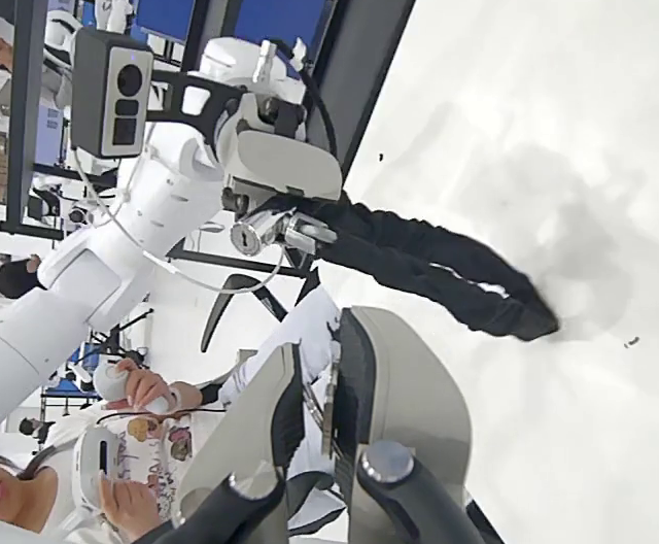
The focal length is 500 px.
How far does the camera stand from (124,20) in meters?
2.823

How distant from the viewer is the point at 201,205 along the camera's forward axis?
0.450m

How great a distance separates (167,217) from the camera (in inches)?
18.00

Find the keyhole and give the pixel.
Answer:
(245, 236)

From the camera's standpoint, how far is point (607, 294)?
1.264 ft

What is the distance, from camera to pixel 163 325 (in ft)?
14.678

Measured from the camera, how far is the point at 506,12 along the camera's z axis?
537 millimetres

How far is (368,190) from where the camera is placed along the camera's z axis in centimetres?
71.9

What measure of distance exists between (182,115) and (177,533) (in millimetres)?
340

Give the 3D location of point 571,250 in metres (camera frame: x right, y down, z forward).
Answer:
(0.206, -0.018, 0.421)

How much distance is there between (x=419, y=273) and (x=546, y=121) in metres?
0.269

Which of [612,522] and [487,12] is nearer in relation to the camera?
[612,522]

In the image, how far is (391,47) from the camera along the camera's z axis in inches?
44.87

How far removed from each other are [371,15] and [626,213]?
1.039 m

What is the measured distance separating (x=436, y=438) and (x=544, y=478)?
37.9 cm

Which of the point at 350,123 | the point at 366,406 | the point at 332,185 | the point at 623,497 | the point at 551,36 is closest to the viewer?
the point at 366,406

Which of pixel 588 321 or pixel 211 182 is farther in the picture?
pixel 211 182

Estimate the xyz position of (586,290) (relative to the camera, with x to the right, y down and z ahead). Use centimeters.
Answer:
(21.2, 1.5, 40.2)
